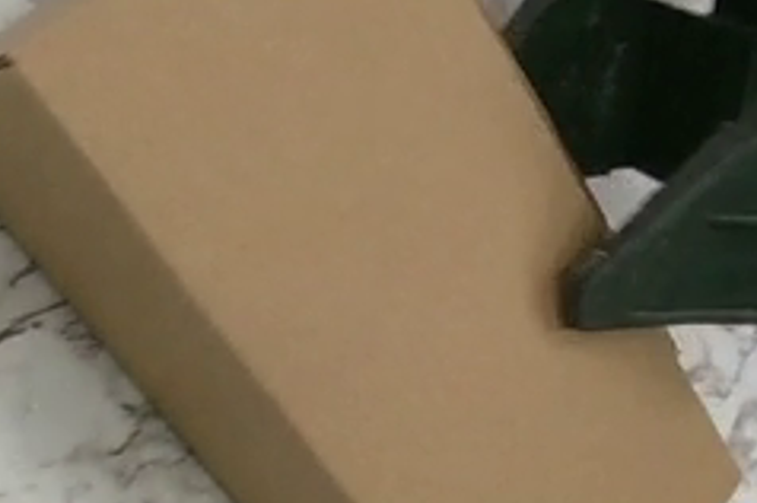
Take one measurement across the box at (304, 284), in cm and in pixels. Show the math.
Actual size: about 10.1 cm
Opposite edges: (157, 405), (534, 97)
Apparent size = sqrt((534 - 157)^2 + (405 - 97)^2) = 487 px
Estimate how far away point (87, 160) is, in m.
0.20
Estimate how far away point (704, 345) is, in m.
0.48
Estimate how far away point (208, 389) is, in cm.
24.1
